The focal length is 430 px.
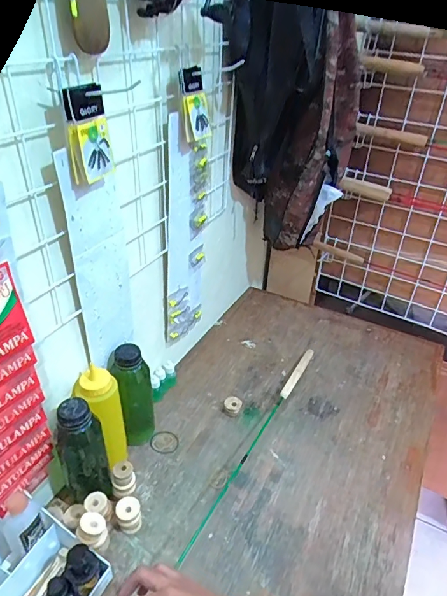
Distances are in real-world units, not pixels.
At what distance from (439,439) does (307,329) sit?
0.561 metres

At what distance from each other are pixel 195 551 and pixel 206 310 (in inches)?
17.84

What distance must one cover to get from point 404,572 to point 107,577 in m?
0.400

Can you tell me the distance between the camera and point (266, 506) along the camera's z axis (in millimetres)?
665

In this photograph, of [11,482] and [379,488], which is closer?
[11,482]

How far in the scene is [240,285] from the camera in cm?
109.9

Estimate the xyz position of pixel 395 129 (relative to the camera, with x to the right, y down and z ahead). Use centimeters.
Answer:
(34.6, -34.0, 87.3)

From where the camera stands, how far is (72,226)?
1.656ft

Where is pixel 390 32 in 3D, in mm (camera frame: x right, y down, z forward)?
(280, -446, 727)

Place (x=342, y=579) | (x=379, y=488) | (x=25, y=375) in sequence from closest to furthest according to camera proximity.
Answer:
(x=25, y=375)
(x=342, y=579)
(x=379, y=488)

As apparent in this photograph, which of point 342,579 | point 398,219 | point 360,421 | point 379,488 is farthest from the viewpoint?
point 398,219

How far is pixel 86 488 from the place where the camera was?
0.628 meters

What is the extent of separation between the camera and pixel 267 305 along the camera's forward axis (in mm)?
1084

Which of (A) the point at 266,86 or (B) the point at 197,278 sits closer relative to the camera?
(A) the point at 266,86

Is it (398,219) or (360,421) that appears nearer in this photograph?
(360,421)

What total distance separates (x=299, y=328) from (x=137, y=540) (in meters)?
0.582

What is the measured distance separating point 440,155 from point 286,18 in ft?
1.480

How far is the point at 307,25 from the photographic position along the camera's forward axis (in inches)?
24.07

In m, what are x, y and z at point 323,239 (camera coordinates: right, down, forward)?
(0.248, -0.146, 1.070)

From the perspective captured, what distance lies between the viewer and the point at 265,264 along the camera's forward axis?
1.126 metres

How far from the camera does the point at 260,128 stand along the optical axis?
0.773 m

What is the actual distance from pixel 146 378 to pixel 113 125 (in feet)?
1.264

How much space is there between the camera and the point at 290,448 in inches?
29.54
